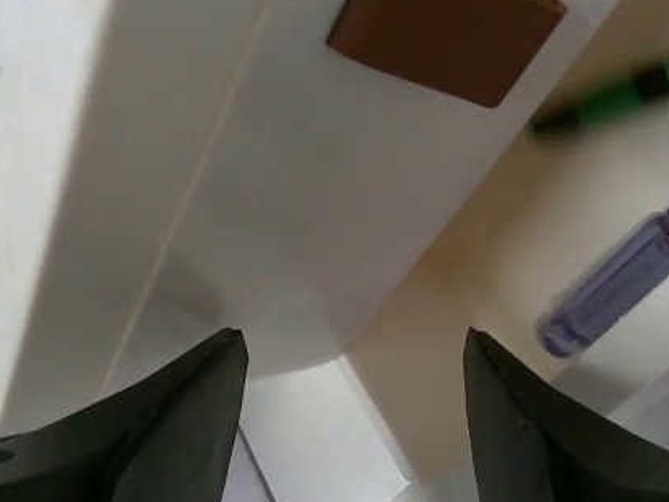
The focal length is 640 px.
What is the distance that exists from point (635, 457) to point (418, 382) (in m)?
0.133

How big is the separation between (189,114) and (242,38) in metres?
0.014

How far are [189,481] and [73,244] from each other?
0.044m

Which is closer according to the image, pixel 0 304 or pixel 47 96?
pixel 47 96

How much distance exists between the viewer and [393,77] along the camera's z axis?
0.359 feet

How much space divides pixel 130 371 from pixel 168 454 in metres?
0.059

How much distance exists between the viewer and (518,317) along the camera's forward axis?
0.238 meters

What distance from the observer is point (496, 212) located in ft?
0.803

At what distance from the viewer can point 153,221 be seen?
0.370 ft

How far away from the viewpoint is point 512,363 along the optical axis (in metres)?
0.116

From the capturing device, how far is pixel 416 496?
0.585 feet

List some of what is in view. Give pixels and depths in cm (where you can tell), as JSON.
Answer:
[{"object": "purple-handled screwdriver", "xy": [640, 272]}, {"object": "brown drawer knob", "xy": [448, 12], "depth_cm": 9.6}]

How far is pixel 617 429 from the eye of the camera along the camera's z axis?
0.276 ft

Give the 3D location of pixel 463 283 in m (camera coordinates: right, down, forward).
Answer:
(0.053, 0.013, 0.255)

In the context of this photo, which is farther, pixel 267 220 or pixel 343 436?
pixel 343 436

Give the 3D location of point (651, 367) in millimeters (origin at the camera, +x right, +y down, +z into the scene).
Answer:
(65, 24, 124)

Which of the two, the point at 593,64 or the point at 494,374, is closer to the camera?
the point at 494,374

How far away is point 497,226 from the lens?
9.62 inches
